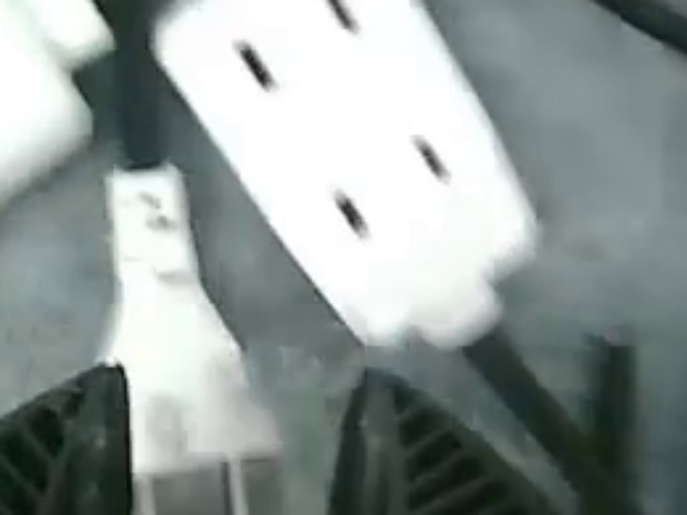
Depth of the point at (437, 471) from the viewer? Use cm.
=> In camera coordinates, the point at (437, 471) has a depth of 11 cm.
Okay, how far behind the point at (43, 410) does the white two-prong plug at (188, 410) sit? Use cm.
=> Seen from the camera, the white two-prong plug at (188, 410) lies further off than the point at (43, 410) by about 4 cm.
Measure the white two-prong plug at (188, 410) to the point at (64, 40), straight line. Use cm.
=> The estimated distance from the point at (64, 40) to the white two-prong plug at (188, 410) is 5 cm.
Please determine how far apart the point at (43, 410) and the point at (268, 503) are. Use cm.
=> The vector from the point at (43, 410) to the point at (268, 503) has a length of 6 cm.
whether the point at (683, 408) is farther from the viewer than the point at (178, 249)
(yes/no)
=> yes
